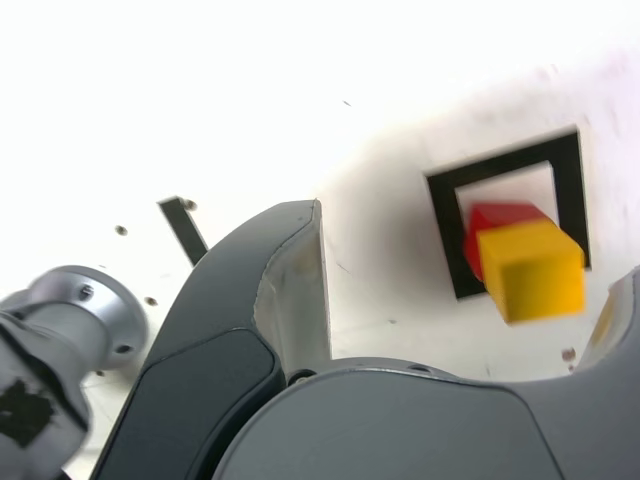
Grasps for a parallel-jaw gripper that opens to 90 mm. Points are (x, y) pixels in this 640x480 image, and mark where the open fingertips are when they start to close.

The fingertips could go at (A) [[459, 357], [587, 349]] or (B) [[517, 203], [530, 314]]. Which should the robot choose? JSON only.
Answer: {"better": "B", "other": "misses"}

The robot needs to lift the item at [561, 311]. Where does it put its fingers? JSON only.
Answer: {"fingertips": [[492, 308], [557, 211]]}

